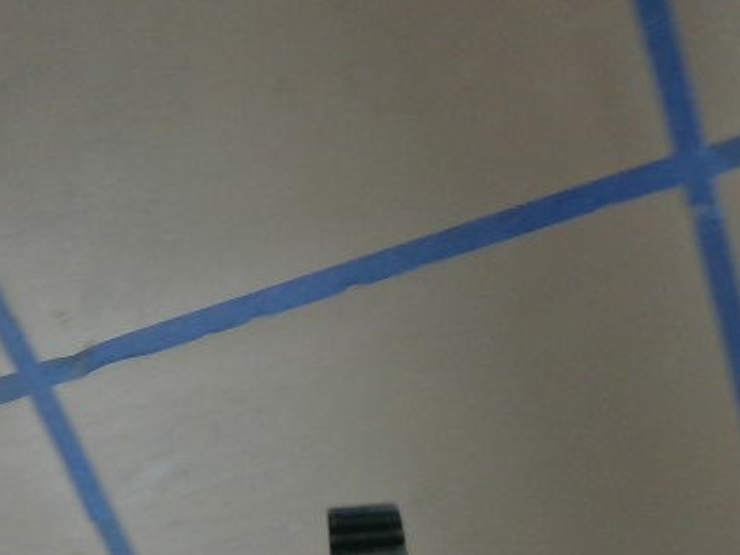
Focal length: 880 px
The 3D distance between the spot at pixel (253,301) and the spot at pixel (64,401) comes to 8 centimetres.
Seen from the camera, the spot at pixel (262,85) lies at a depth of 28 centimetres.
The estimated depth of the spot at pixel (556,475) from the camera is 32 centimetres.
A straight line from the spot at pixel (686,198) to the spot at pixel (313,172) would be 12 centimetres long.
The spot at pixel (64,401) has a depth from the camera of 31 centimetres.
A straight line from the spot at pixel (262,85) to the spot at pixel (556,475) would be 17 centimetres long.
